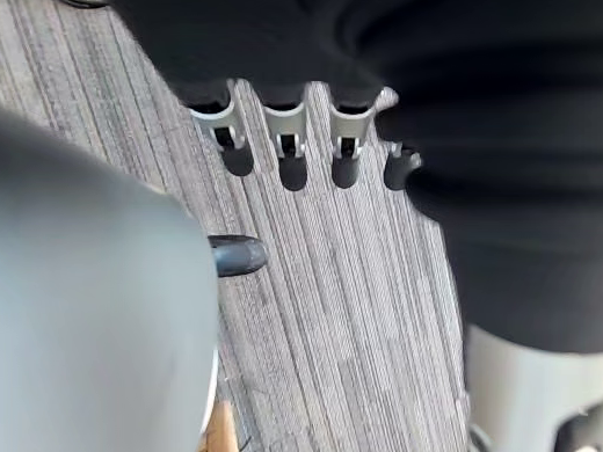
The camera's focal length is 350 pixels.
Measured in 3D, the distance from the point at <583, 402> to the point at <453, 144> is 60 millimetres.
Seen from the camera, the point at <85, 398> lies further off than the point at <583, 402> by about 31 millimetres.
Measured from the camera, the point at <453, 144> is 60 millimetres away.
